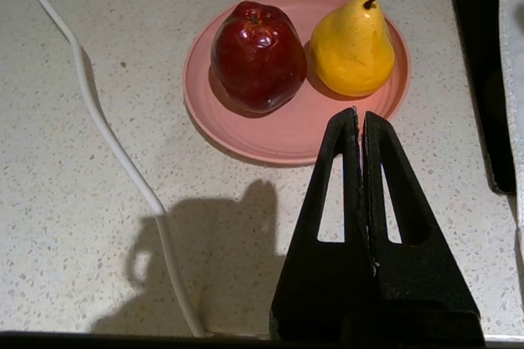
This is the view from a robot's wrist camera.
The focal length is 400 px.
[request] Compute the depth of the tabletop in camera coordinates.
[reply] Approx. 324 mm
[request] What width must the gripper clear to close on the red apple?
[reply] Approx. 71 mm
[request] Work out whether the red apple or the pink plate is the more distant one.
[reply] The pink plate
[request] What gripper opening do I need for the yellow pear?
[reply] Approx. 68 mm
[request] depth of the yellow pear
[reply] Approx. 312 mm
